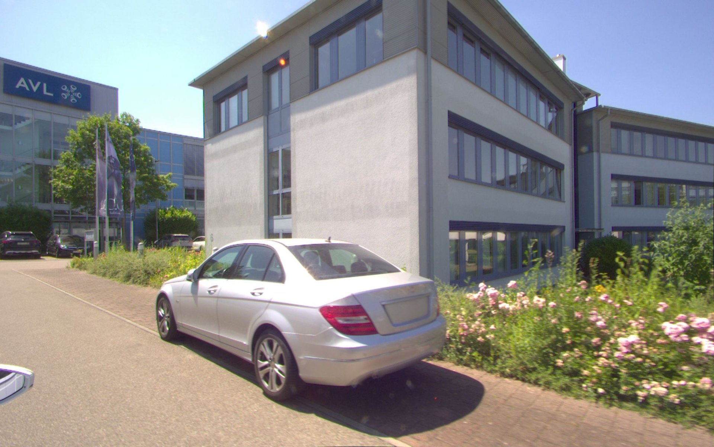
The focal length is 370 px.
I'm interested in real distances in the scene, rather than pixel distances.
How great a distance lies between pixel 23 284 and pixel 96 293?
3.35 metres

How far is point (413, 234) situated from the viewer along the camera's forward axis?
32.6 ft

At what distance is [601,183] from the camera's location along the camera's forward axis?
22386 millimetres

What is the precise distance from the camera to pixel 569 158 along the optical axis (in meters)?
20.4

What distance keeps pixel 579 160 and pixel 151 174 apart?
98.4ft

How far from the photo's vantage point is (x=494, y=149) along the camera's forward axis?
44.6 feet

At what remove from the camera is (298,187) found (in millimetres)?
13491

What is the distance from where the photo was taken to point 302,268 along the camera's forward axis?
345cm

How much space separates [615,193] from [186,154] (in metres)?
38.7

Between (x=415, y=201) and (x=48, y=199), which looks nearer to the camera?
(x=415, y=201)

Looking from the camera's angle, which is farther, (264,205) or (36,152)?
(36,152)

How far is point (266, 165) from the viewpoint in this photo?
15192 millimetres

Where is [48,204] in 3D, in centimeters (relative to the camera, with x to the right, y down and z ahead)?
(-2615, -211, 3089)

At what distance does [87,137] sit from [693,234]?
108 ft

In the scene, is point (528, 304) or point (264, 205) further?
point (264, 205)

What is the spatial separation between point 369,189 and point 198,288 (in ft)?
23.6

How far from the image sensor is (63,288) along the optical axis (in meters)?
9.93

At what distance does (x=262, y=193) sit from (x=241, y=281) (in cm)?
1183

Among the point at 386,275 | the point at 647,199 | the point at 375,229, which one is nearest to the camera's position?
the point at 386,275

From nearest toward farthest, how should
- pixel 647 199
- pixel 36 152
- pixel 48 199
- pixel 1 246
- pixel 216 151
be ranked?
pixel 216 151 → pixel 647 199 → pixel 1 246 → pixel 36 152 → pixel 48 199

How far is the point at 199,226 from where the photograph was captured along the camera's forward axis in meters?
36.4

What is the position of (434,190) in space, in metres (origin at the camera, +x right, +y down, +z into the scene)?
(2.19, -1.07, 10.33)

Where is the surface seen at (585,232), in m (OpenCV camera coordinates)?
(14.33, 0.16, 22.92)
